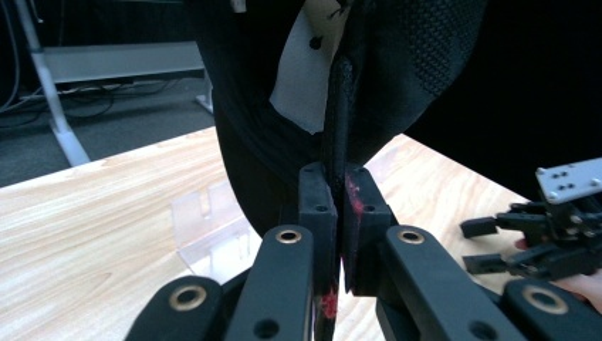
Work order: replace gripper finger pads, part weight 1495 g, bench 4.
For the point at 398,73 and pixel 105,260, which is farther from the camera?
Pixel 105,260
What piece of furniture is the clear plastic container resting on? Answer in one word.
Table
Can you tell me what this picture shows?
A dark robotic gripper pinches a piece of black fabric above a light wood surface, with part of another gripper visible at the right.
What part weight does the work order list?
The work order lists a part weight of 1495 g.
